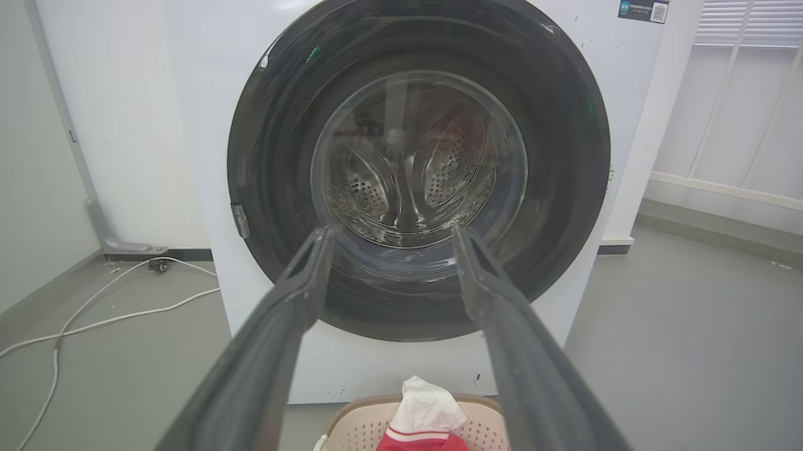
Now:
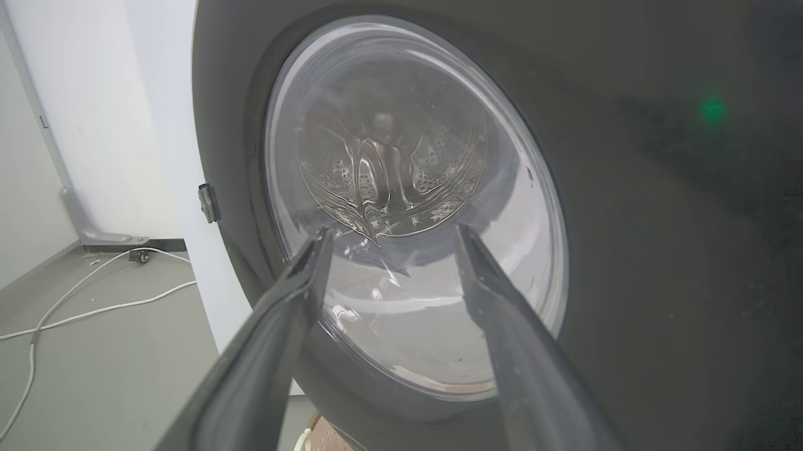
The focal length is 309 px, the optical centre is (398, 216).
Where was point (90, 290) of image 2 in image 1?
[111, 298]
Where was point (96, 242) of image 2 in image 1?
[117, 251]
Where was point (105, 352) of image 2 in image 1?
[126, 358]
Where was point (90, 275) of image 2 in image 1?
[111, 283]
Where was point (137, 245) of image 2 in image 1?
[156, 254]
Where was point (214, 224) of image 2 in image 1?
[243, 239]
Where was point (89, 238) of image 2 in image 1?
[110, 248]
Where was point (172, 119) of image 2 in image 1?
[205, 140]
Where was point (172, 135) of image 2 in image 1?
[205, 154]
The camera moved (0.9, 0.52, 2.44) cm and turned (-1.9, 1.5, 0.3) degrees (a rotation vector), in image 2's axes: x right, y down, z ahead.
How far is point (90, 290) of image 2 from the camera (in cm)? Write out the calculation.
In image 1: (111, 298)
Lens distortion: too large to triangulate
Estimated depth ~ 88.3 cm
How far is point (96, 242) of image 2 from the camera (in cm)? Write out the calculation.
In image 1: (117, 251)
Lens distortion: too large to triangulate
Estimated depth ~ 100.2 cm
